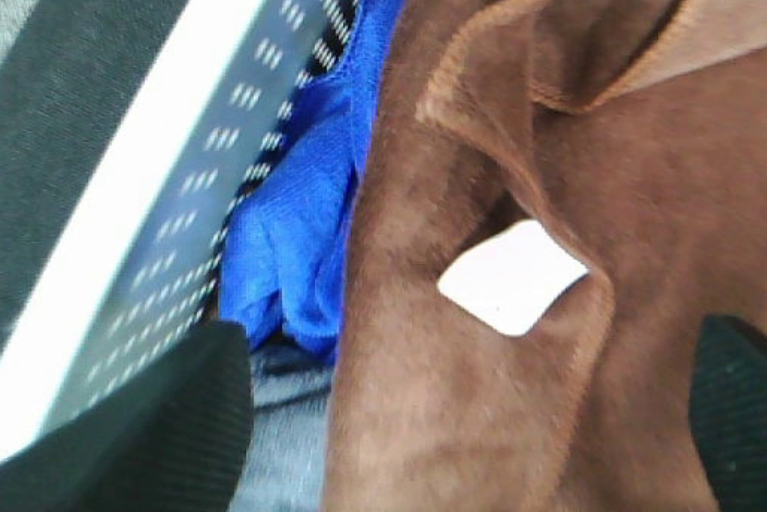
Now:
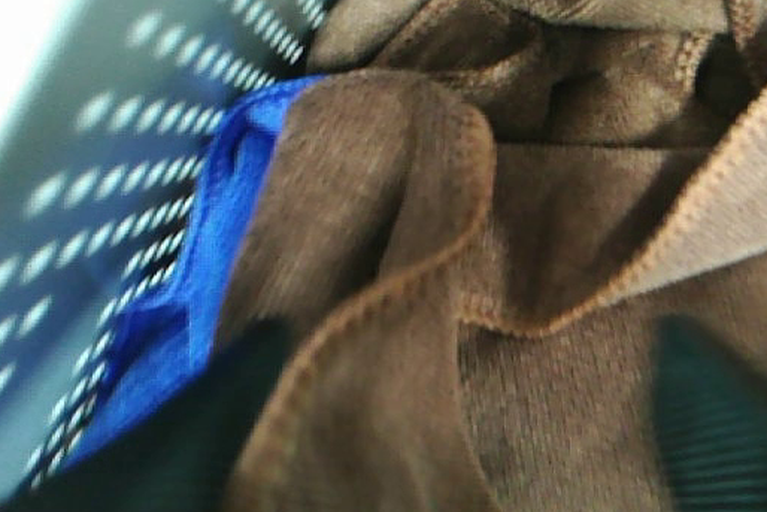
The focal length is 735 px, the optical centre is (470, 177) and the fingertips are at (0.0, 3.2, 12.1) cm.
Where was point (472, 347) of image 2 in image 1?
[538, 120]
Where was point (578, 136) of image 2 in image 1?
out of view
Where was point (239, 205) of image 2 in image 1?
[389, 7]
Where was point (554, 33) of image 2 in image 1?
out of view
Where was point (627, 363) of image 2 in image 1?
[646, 134]
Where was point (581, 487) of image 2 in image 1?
[612, 207]
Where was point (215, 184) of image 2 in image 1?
out of view
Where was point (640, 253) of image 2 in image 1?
[656, 42]
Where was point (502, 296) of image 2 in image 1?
[560, 86]
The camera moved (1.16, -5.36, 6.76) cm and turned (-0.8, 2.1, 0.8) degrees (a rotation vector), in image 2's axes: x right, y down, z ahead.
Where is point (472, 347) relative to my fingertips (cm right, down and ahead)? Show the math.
Match in image 1: (538, 120)
Lens distortion: small
Corrected for the turn = (538, 120) rotated by (0.8, -2.1, -0.8) degrees = (510, 109)
Parallax in y = 109 - 347 = -238 px
Pixels from centre = 109 - 177 = -68 px
Depth = (focal length × move down - pixels from centre × move ahead) / parallax = (735 × (-5.36) - (-68) × 6.76) / (-238) = (-3939.6 - (-459.68)) / (-238) = -3479.92 / (-238) = 14.6 cm
Right of the camera = (x - centre x) × depth / focal length = (472 - 470) × 14.6 / 735 = 0.0 cm
Down from the camera = (y - centre y) × depth / focal length = (347 - 177) × 14.6 / 735 = 3.4 cm
From the fingertips = (right, down, depth) - fingertips = (0.0, 3.4, 14.6) - (0.0, 3.2, 12.1) = (0.0, 0.2, 2.5) cm
Would the fingertips close on that exact spot? no
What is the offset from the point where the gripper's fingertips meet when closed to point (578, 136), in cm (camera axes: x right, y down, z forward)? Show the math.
Match in image 1: out of view, so can't triangulate
Depth ≈ 16.0 cm
Right of the camera = (x - centre x) × depth / focal length = (578 - 470) × 16.0 / 735 = 2.4 cm
Down from the camera = (y - centre y) × depth / focal length = (136 - 177) × 16.0 / 735 = -0.9 cm
From the fingertips = (right, down, depth) - fingertips = (2.4, -0.9, 16.0) - (0.0, 3.2, 12.1) = (2.4, -4.1, 3.9) cm
Would the fingertips close on that exact spot? no
